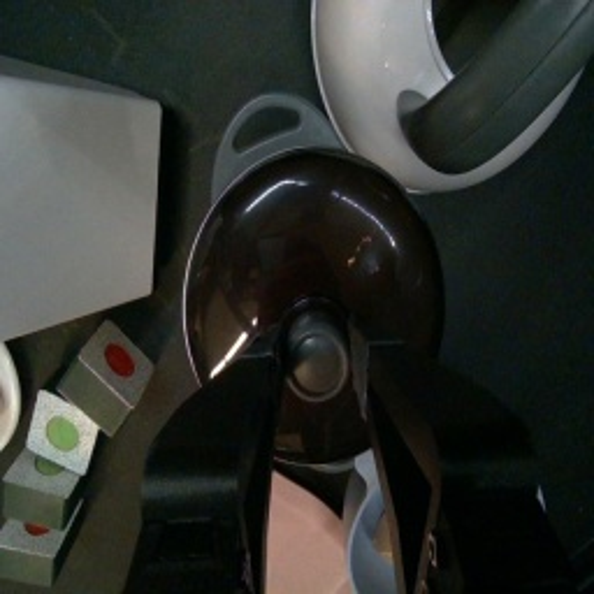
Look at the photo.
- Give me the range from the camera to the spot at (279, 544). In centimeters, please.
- About 27.9 cm.
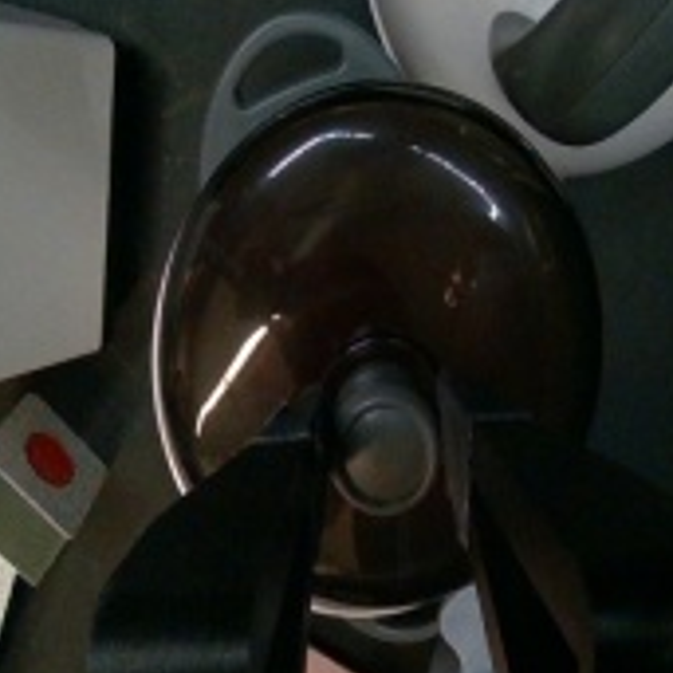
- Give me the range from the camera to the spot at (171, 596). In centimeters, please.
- About 7.3 cm.
